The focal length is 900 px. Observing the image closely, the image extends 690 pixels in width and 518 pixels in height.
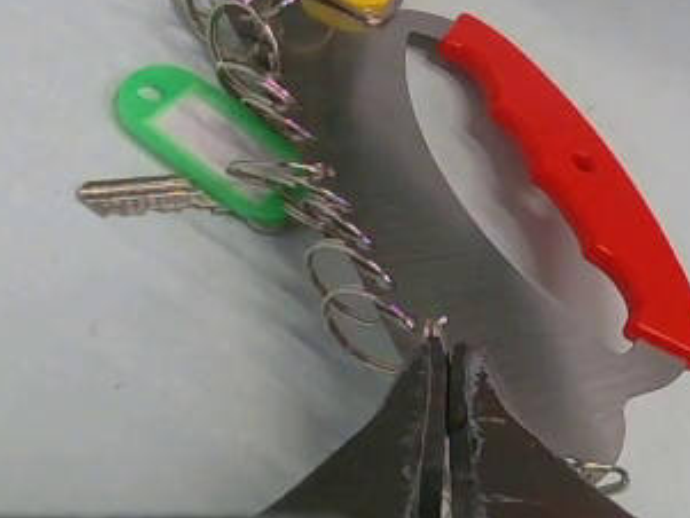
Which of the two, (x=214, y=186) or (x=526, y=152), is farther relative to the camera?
(x=526, y=152)

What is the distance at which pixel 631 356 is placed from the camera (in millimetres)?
202

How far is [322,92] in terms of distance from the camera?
8.67 inches

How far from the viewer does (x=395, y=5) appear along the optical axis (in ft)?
0.799

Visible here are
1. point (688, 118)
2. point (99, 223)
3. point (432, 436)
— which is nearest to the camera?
point (432, 436)

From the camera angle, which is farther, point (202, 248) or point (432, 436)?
point (202, 248)

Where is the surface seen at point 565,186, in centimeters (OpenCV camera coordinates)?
(5.5, -1.8, 21.9)

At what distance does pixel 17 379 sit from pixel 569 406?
112mm

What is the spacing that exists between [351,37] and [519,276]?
0.254ft

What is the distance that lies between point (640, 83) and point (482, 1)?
55 millimetres

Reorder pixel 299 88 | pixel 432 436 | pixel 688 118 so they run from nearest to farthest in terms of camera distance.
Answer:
pixel 432 436
pixel 299 88
pixel 688 118

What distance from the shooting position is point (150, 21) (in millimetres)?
223

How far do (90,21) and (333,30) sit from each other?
58mm

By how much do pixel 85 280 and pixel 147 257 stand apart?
1.3cm

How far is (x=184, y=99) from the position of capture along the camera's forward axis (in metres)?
0.213

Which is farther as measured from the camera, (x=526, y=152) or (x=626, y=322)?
(x=526, y=152)

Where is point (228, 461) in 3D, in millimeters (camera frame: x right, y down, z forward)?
(-22, 40, 180)

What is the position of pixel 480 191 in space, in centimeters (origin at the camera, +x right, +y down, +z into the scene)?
(3.5, -1.7, 22.9)

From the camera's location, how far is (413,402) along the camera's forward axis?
0.365 feet

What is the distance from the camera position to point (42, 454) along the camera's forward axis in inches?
6.74

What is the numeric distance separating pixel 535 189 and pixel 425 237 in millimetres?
45

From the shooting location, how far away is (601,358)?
0.200 metres

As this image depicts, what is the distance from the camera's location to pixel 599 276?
0.224 meters
